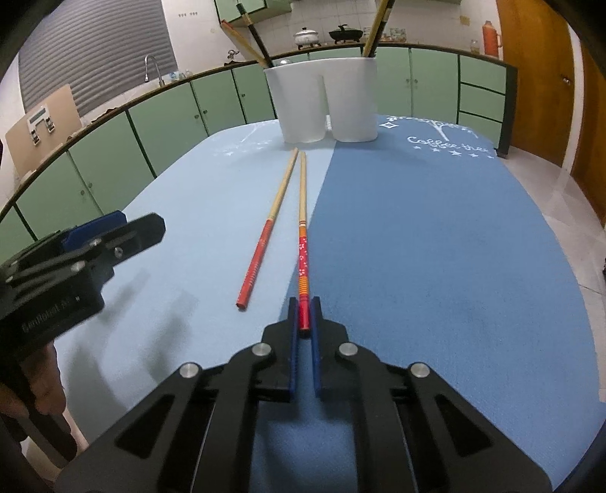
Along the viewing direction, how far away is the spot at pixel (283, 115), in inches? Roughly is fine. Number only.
12
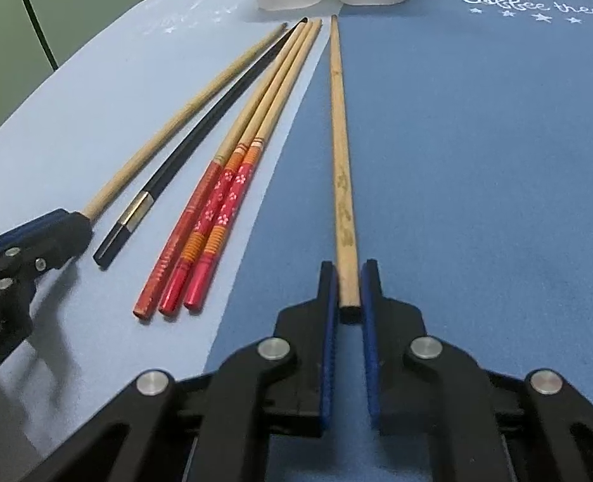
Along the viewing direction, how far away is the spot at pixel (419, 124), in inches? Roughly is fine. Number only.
7
